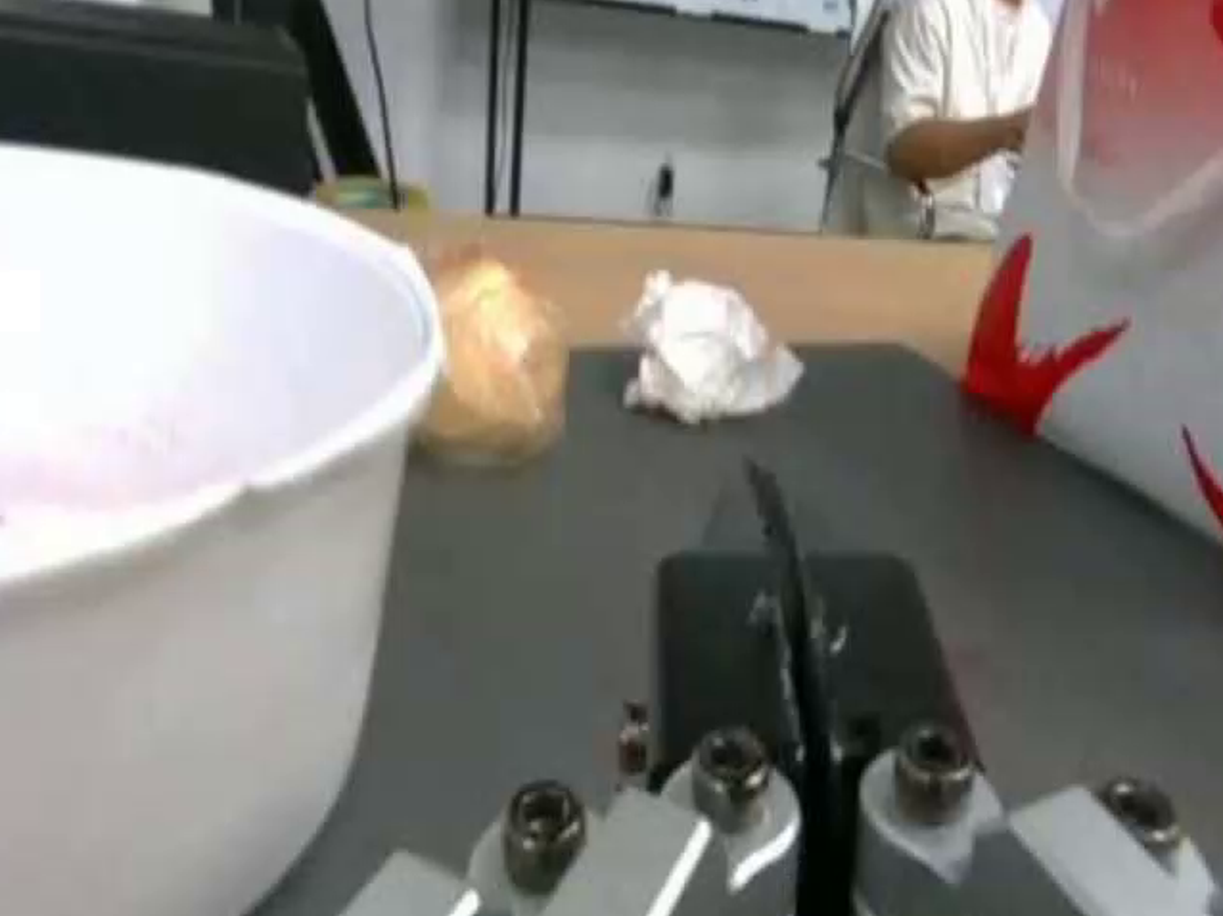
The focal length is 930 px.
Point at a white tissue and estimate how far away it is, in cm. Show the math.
Location: (714, 361)
Endpoints: (632, 336), (797, 379)
Size in the image = sqrt((797 - 632)^2 + (379 - 336)^2) = 171 px
Physical size ≈ 8.7 cm
Distance = focal length * physical size / size in the image = 930 * 8.7 / 171 = 47.3 cm
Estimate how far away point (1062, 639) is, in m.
0.360
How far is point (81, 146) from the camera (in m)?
0.520
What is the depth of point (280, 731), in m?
0.193
